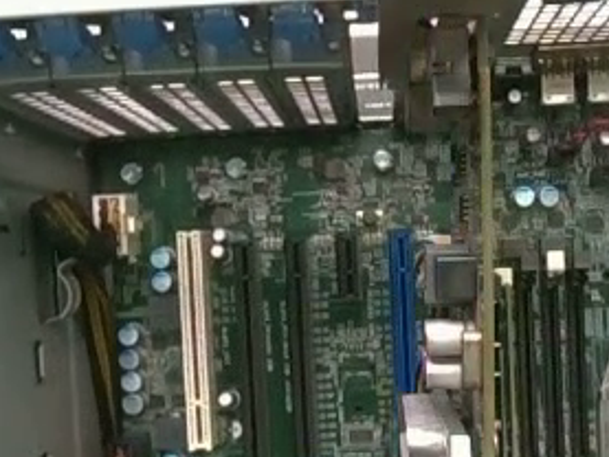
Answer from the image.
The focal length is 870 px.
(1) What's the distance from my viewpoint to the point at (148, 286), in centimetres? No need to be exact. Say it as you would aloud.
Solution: Thirty-five centimetres
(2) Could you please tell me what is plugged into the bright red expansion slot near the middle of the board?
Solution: The brightly coloured slot near the middle is actually blue, not red.
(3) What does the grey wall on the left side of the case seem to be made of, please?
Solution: Painted metal
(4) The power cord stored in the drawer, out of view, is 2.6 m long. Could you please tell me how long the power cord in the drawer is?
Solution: 2.6 m
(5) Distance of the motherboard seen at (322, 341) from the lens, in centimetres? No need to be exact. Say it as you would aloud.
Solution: Thirty-five centimetres
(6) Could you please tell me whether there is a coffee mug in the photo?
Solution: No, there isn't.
